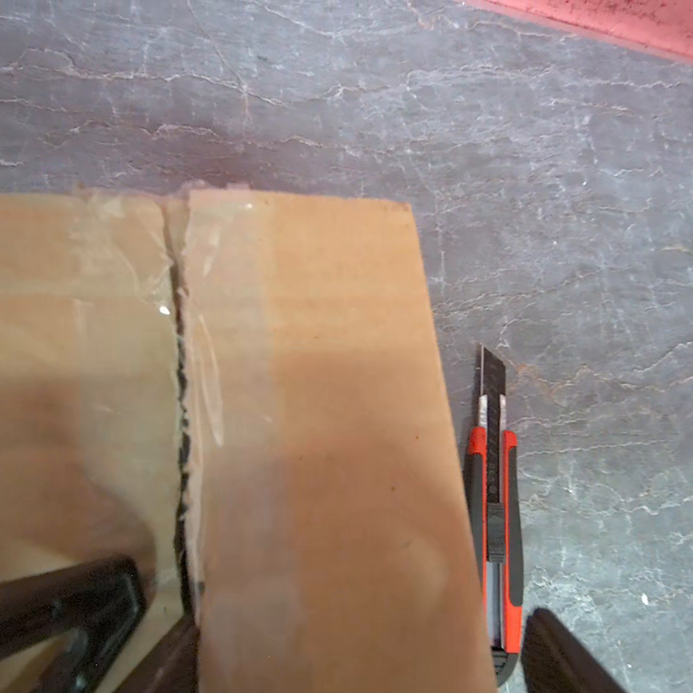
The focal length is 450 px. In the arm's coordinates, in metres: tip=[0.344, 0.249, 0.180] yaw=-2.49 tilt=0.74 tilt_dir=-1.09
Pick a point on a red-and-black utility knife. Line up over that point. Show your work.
Red-and-black utility knife: at (494, 514)
Going straight down, the gripper lands at: (355, 638)
Error right in the picture ≈ 0.109 m
Error up in the picture ≈ 0.023 m
Picture right, in the arm's axes = (cos(yaw), sin(yaw)) = (cos(-2.49), sin(-2.49)) = (-0.795, -0.606)
Picture up, in the arm's axes = (-sin(yaw), cos(yaw)) = (0.606, -0.795)
Move = error right * picture right + error up * picture up = 0.109 * (-0.795, -0.606) + 0.023 * (0.606, -0.795) = (-0.073, -0.084) m
New position = tip + move = (0.344, 0.249) + (-0.073, -0.084) = (0.271, 0.165) m
Distance to move = sqrt((-0.073)^2 + (-0.084)^2) = 0.111 m
Lined up before moving (within 0.02 m)? 0.111 >= 0.02, so no
